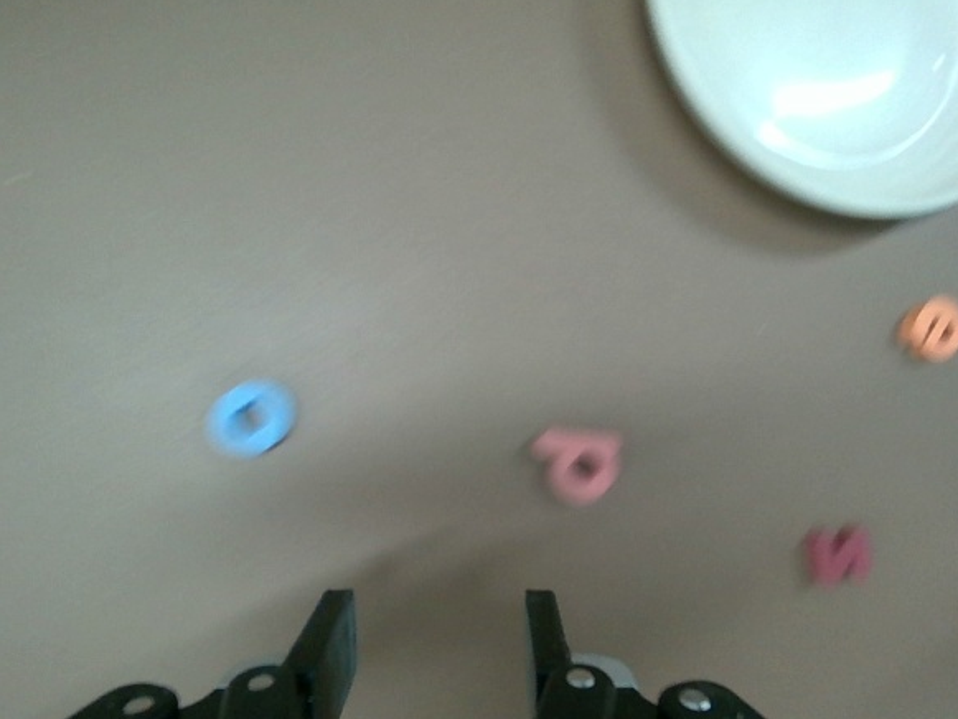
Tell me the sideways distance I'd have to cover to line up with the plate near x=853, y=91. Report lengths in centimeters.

17.9 cm to the right.

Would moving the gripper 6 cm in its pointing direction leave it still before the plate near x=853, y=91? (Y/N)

Y.

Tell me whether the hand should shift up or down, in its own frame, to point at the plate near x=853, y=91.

Up.

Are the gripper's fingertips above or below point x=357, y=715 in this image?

Above.

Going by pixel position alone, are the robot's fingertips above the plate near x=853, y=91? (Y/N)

N.

